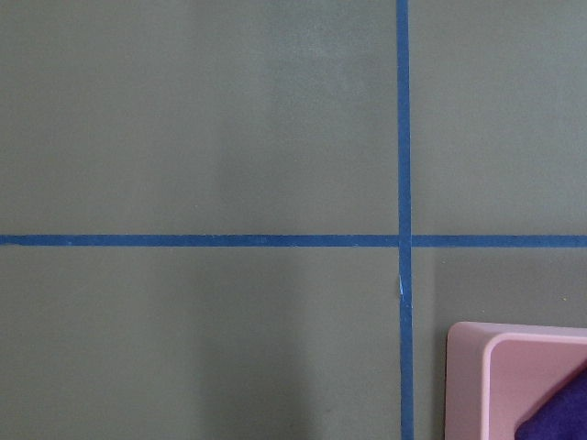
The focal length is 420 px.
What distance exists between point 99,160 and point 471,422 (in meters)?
0.351

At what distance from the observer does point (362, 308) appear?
35.0 cm

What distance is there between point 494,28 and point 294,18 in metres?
0.172

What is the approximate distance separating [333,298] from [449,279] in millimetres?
97

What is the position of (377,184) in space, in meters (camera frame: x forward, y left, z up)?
(0.357, -0.070, 0.029)

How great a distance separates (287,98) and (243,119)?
0.139ft

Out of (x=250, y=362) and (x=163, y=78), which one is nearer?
(x=250, y=362)

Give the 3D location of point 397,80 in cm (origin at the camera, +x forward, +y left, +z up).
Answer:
(36.3, -8.8, 11.8)

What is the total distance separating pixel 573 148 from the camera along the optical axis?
1.148ft

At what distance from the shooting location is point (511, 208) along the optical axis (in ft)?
1.145

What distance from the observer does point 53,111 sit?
0.380 metres

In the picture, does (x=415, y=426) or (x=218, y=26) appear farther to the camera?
(x=218, y=26)

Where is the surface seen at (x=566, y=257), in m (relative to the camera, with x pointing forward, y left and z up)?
(0.344, -0.221, -0.031)

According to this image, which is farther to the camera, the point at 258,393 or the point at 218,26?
the point at 218,26

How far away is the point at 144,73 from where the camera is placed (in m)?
0.377

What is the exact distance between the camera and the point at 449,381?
1.064 ft

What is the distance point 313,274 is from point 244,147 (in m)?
0.124

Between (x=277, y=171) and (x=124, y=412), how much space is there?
239 mm

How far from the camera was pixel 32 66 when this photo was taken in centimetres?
38.5

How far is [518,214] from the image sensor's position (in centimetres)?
34.8

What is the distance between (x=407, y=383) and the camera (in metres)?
0.344
